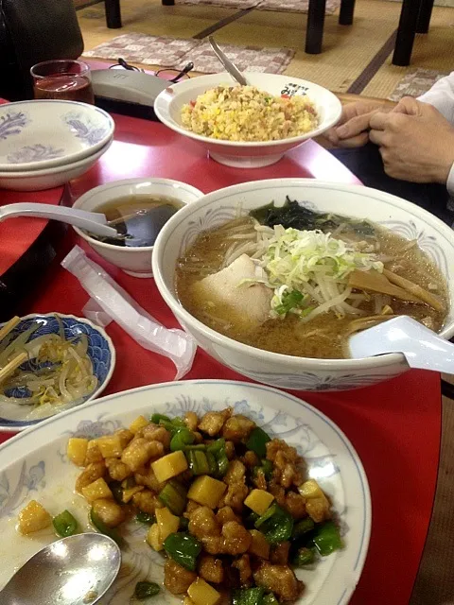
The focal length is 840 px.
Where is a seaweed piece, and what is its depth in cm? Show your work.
Pixel: (306, 218)
Edge pixels: (251, 211), (374, 228)
Apparent size = √((374 - 251)² + (228 - 211)²) = 124 px
Real size ≈ 9.6 cm
Depth = focal length · real size / apparent size = 840 · 9.6 / 124 = 65.0 cm
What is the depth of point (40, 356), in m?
0.603
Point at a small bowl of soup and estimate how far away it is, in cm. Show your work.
Pixel: (134, 218)
Edge pixels: (96, 251), (178, 181)
Apparent size = √((178 - 96)² + (251 - 181)²) = 108 px
Real size ≈ 9.2 cm
Depth = focal length · real size / apparent size = 840 · 9.2 / 108 = 71.6 cm
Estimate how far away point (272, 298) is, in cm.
58.6
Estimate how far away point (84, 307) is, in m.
0.648
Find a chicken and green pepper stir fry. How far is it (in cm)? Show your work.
Pixel: (207, 505)
Edge pixels: (68, 451), (340, 547)
Apparent size = √((340 - 68)² + (547 - 451)²) = 288 px
Real size ≈ 17.7 cm
Depth = focal length · real size / apparent size = 840 · 17.7 / 288 = 51.6 cm
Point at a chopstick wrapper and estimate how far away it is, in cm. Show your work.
Pixel: (130, 313)
Edge pixels: (65, 257), (191, 366)
Apparent size = √((191 - 65)² + (366 - 257)²) = 167 px
Real size ≈ 12.4 cm
Depth = focal length · real size / apparent size = 840 · 12.4 / 167 = 62.4 cm
